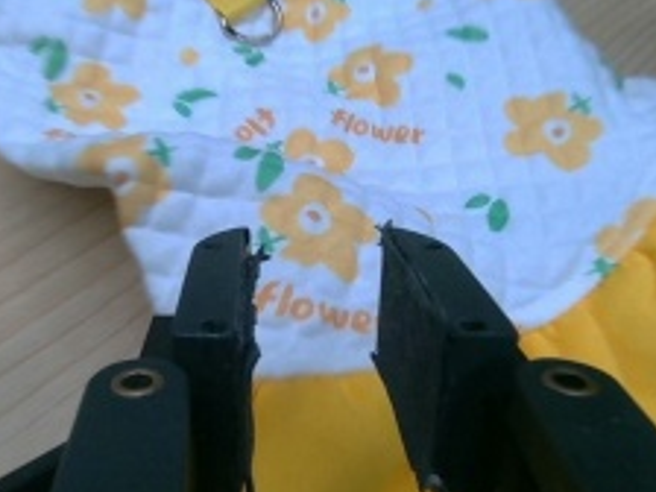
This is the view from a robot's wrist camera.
Depth reading at pixel <24, 206> (cm)? Digits only.
Answer:
19.1
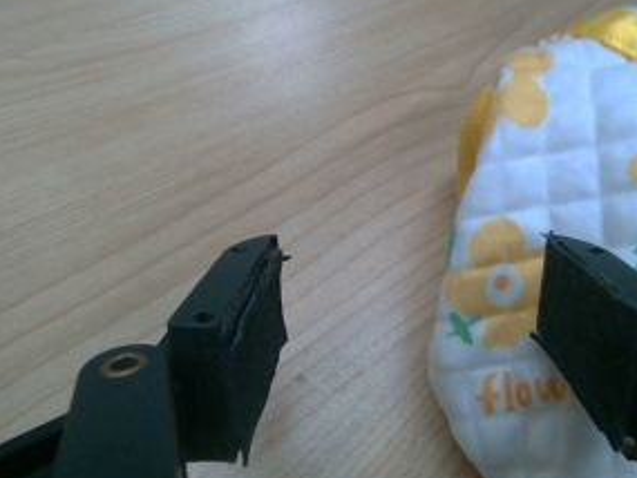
Depth reading at pixel <548, 271> (cm)? Digits only.
Answer:
8.6
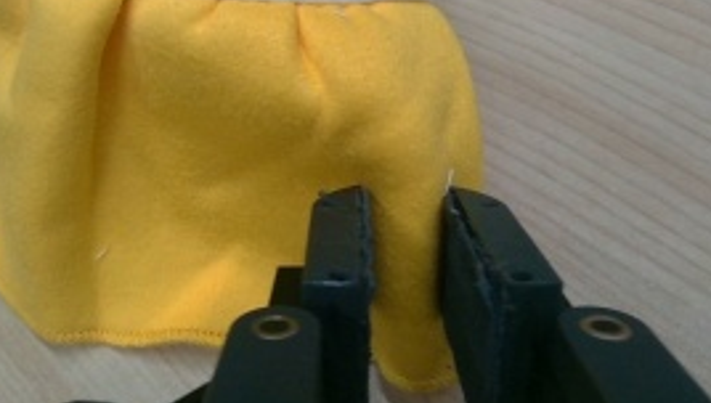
Depth reading at pixel <221, 319> (cm)? Digits only.
Answer:
10.1
